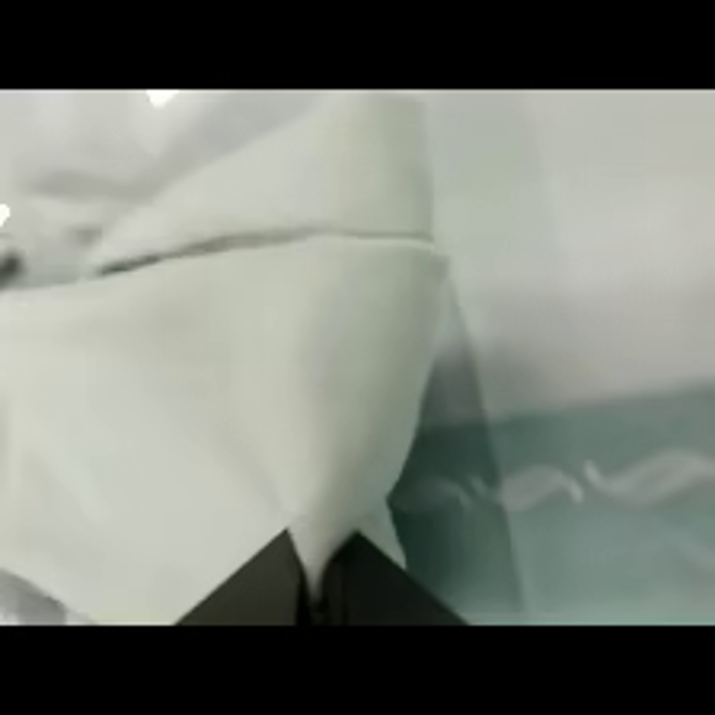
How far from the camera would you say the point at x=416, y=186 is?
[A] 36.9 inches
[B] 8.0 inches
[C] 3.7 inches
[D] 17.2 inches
B
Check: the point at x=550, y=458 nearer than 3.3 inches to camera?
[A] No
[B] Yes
A
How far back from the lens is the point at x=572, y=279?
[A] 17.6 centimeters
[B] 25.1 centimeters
A
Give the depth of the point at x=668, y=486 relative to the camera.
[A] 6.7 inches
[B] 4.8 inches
A
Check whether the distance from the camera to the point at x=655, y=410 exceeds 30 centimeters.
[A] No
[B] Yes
A
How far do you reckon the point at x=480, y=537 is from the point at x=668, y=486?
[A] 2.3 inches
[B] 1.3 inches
A
